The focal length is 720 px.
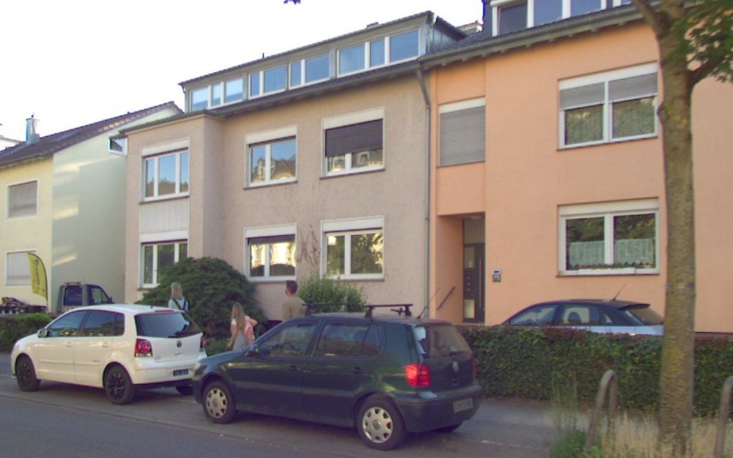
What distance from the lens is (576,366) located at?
10.6 m

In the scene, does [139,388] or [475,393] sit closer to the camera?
[475,393]

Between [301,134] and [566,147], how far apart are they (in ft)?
27.0

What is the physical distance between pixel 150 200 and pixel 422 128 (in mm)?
10589

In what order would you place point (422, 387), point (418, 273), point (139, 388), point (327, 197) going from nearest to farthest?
point (422, 387) → point (139, 388) → point (418, 273) → point (327, 197)

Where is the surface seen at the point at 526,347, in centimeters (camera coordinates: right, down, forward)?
(229, 170, 1094)

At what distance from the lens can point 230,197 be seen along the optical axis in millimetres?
24473

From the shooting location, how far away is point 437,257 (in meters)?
20.2

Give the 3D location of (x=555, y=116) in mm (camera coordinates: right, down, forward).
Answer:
(4454, -2601, 18646)

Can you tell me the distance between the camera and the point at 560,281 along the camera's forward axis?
18184 mm

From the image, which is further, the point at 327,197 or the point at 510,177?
the point at 327,197

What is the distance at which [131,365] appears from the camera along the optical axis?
33.0ft

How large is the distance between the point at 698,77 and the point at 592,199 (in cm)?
1156

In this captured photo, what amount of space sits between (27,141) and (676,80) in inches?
1498

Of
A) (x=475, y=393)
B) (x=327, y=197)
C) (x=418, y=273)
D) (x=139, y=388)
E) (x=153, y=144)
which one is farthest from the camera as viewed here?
(x=153, y=144)

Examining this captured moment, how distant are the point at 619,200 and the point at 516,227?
7.82ft

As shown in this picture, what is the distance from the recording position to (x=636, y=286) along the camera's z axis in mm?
17282

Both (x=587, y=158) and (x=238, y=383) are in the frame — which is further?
(x=587, y=158)

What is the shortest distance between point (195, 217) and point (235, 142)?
2.84 meters

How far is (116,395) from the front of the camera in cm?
1022

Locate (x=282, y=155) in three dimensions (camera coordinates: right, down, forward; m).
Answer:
(-3.29, -2.76, 27.92)

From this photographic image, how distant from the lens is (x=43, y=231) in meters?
30.6

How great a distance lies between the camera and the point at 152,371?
33.2 ft
